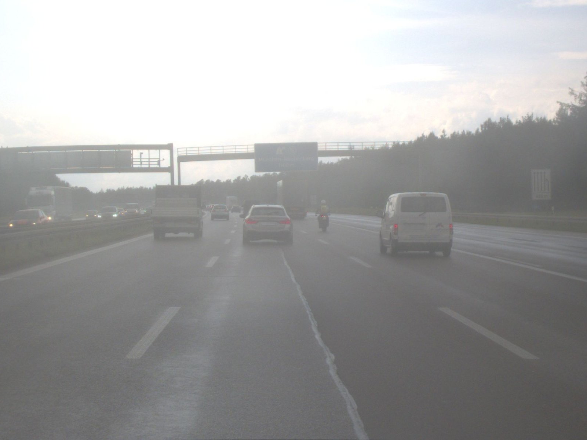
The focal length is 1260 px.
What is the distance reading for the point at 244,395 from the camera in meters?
10.0

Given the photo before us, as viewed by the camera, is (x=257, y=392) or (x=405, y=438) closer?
(x=405, y=438)

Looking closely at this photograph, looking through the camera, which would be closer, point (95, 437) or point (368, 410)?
point (95, 437)

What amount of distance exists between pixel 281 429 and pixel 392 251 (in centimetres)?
2588

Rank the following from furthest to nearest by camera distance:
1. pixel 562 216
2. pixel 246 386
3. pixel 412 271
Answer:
pixel 562 216
pixel 412 271
pixel 246 386

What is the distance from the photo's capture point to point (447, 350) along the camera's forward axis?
13240 millimetres

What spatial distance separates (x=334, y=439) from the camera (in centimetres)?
810

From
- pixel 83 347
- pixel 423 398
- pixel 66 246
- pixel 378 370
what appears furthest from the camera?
pixel 66 246

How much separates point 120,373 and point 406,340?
163 inches

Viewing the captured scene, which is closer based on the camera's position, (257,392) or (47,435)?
(47,435)

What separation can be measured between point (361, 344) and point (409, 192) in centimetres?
2035

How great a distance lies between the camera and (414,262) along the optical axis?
112ft

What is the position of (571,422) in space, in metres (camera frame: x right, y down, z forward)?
(1.96, 1.43, 8.93)

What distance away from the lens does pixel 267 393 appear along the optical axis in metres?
10.1

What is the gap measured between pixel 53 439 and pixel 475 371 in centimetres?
439

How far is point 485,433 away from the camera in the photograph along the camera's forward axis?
839 centimetres

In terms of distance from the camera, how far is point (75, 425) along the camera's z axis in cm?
862

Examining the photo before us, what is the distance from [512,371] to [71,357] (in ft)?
14.1

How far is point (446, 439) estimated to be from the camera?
8.18 meters

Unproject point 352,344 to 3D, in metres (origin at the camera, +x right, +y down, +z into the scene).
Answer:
(0.65, 1.37, 13.84)

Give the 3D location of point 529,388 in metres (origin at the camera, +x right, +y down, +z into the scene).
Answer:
(1.99, 1.41, 10.62)

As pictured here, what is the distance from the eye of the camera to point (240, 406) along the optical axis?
31.3 ft

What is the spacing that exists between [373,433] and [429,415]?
871 mm
